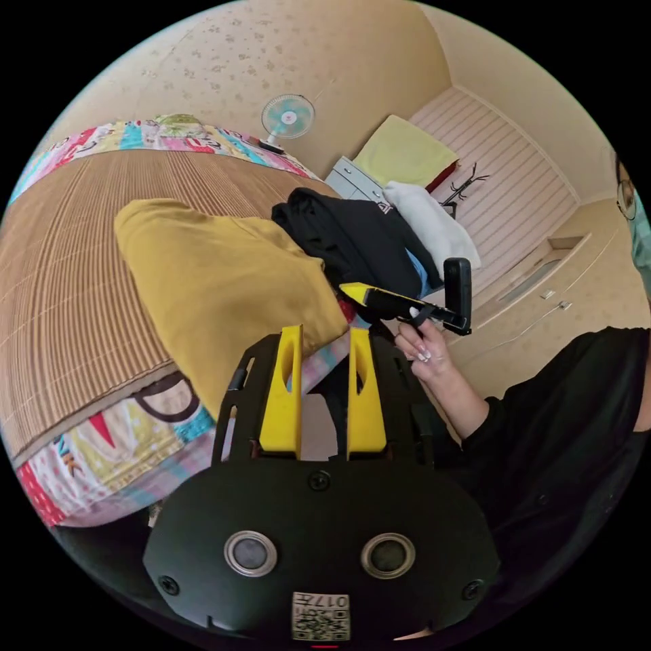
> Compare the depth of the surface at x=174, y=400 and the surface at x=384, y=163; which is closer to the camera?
the surface at x=174, y=400
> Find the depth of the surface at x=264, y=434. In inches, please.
2.5 inches
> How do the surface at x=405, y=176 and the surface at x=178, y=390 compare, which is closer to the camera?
the surface at x=178, y=390
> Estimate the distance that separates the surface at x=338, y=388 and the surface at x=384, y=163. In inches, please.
106.0 inches
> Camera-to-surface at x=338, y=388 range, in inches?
16.7 inches
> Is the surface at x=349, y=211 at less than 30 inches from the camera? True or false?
true
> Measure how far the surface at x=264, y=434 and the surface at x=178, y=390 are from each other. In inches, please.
7.9 inches
